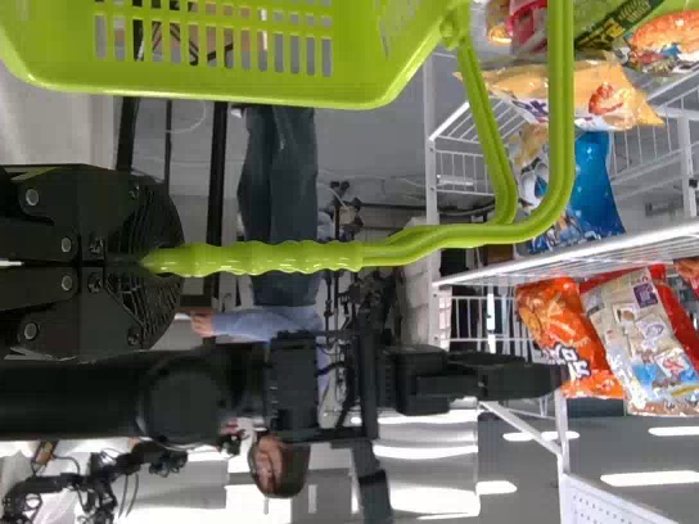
1. Range to the point at (427, 77) in millimeters?
~941 mm.
2. Depth to the point at (55, 153), please. Use millimeters.
~1046 mm.
3. When you look at this picture and think about how far things are from the camera, which would you say is nearer, the point at (280, 111) or the point at (582, 344)?
The point at (582, 344).
4. Depth estimate for the point at (293, 409), please. Use millimeters.
~443 mm.
5. Check if the point at (55, 152) is closer to camera than the point at (428, 478).
Yep.
